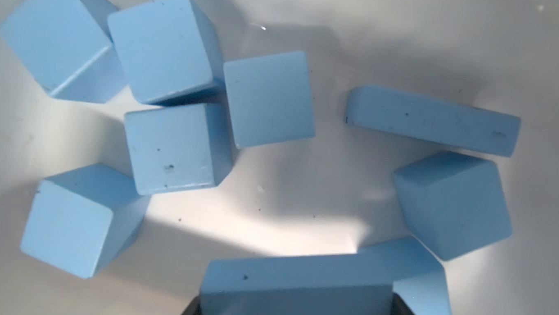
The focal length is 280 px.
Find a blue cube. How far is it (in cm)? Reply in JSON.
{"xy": [88, 209], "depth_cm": 10.5}
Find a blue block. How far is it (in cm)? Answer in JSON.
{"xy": [55, 30], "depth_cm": 9.6}
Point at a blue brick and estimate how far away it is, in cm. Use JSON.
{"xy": [164, 37], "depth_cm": 9.7}
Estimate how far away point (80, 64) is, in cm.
9.8
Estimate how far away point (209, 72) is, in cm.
9.9
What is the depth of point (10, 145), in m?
0.12
